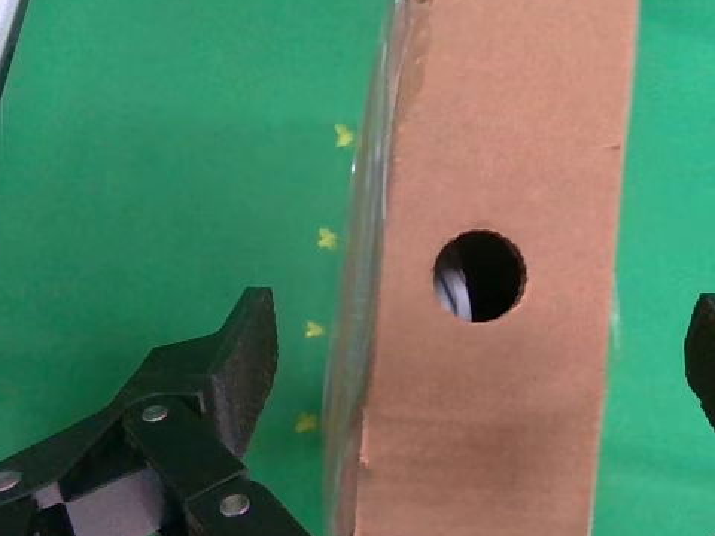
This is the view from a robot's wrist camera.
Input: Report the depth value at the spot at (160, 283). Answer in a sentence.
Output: The z-distance from the camera to the spot at (160, 283) is 37.7 centimetres.
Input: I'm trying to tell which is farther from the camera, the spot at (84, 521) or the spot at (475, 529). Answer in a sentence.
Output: Of the two, the spot at (84, 521) and the spot at (475, 529), the farther is the spot at (475, 529).
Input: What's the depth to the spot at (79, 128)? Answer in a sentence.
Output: In this image, the depth of the spot at (79, 128) is roughly 38.3 centimetres.
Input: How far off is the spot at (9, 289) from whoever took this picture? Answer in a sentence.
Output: The distance between the lens and the spot at (9, 289) is 37.9 centimetres.
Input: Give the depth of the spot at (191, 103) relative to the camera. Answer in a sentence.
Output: The distance from the camera to the spot at (191, 103) is 38.2 centimetres.
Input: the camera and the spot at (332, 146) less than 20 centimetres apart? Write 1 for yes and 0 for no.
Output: 0
